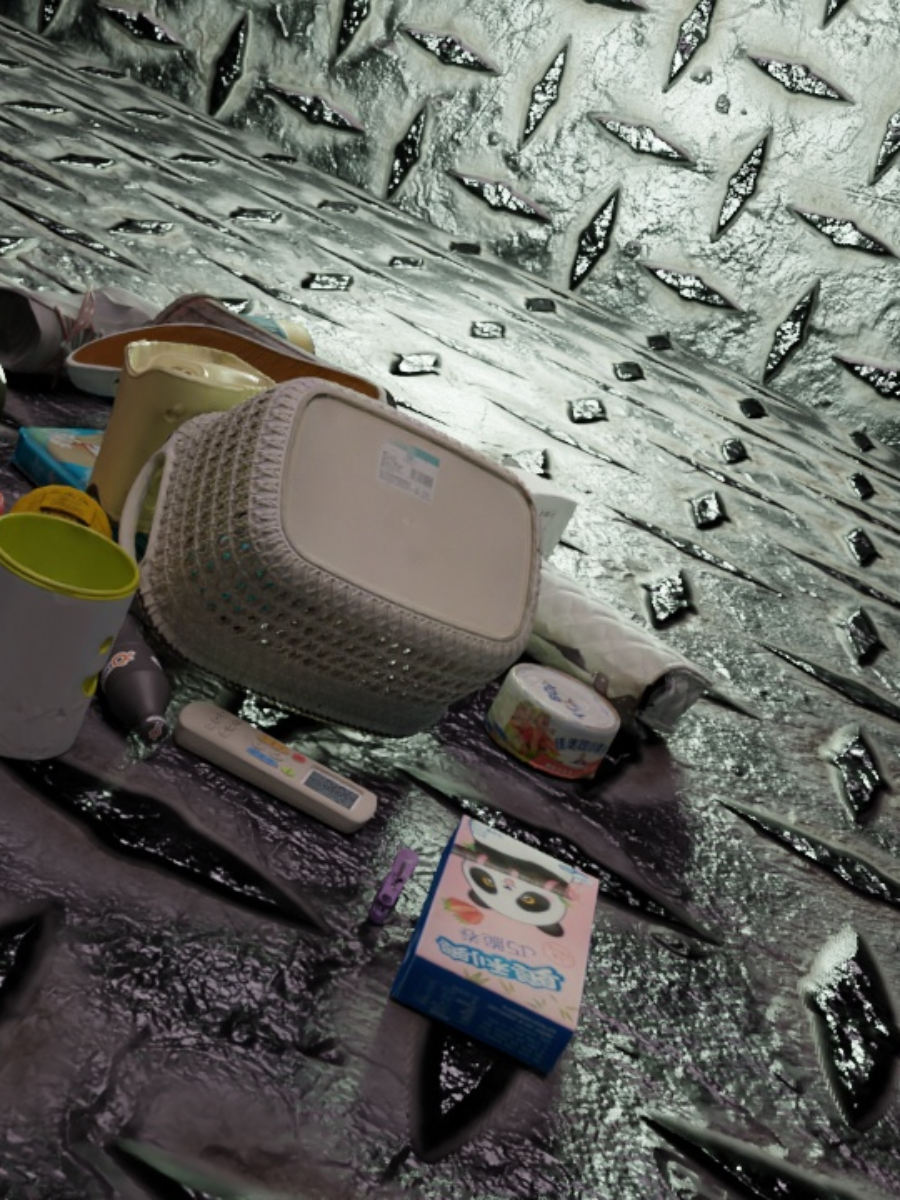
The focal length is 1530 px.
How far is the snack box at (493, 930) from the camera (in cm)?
80.4
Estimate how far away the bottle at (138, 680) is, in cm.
88.2
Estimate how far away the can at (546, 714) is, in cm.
105.9
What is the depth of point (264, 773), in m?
0.87
